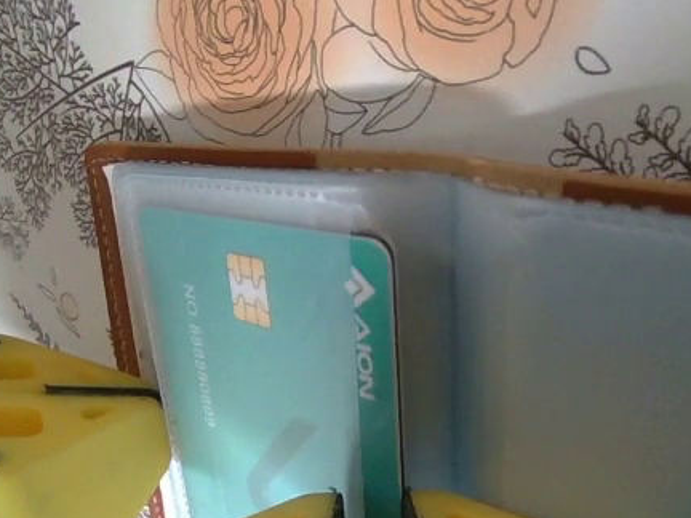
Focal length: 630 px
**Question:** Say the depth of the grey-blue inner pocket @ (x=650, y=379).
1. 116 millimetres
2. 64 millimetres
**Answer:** 2. 64 millimetres

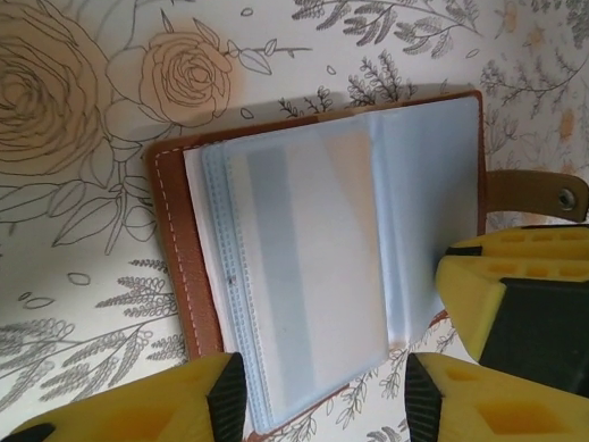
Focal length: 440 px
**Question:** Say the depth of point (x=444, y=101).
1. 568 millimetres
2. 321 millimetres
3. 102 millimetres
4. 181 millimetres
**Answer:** 4. 181 millimetres

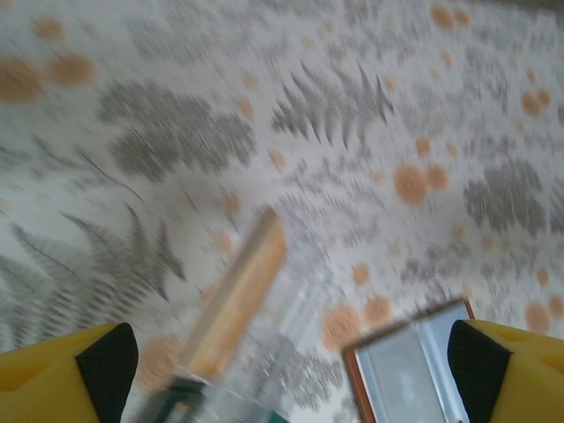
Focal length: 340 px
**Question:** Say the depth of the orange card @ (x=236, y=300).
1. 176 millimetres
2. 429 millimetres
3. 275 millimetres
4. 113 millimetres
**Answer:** 1. 176 millimetres

